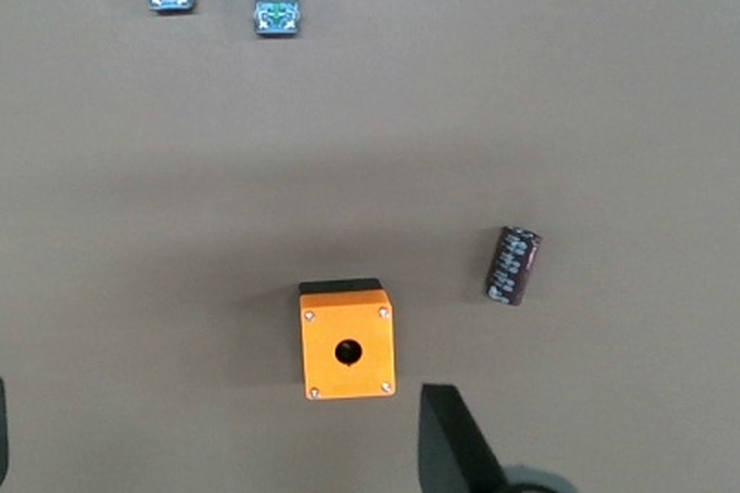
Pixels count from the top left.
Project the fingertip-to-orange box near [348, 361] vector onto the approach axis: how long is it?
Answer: 0.391 meters
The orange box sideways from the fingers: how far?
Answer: 0.081 meters right
